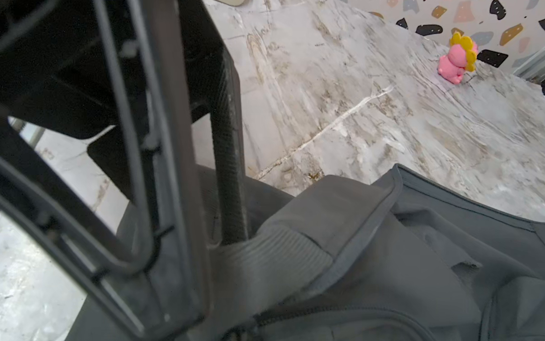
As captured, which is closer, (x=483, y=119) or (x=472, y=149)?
(x=472, y=149)

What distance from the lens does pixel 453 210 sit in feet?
1.140

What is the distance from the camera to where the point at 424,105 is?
1.486 ft

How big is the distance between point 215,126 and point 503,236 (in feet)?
1.206

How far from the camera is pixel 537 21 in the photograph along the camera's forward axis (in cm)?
60.1

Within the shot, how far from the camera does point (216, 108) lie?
0.109 meters

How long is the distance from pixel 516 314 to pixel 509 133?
323 mm

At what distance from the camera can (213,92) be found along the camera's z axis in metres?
0.110

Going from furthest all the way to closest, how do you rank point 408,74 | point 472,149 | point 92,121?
point 408,74, point 472,149, point 92,121

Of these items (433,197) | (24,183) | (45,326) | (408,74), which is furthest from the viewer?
(408,74)

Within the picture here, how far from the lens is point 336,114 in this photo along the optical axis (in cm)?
37.3

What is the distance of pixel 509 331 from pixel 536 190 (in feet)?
0.888

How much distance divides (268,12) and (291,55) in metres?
0.076

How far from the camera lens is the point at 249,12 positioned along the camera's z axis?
1.326 ft

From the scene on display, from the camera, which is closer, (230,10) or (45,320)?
(45,320)

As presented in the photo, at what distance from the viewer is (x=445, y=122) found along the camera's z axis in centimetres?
45.3

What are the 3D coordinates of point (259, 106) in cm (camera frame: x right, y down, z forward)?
(-1.6, -6.5, 33.1)

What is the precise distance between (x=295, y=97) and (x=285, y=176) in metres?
0.104

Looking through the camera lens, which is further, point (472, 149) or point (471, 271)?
point (472, 149)

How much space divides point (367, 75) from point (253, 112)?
19.6cm

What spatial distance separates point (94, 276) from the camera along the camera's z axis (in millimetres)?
53

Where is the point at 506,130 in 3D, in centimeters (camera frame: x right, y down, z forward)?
(34.9, -5.7, 50.4)

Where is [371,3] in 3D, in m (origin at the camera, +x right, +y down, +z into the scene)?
(0.176, -0.285, 0.584)
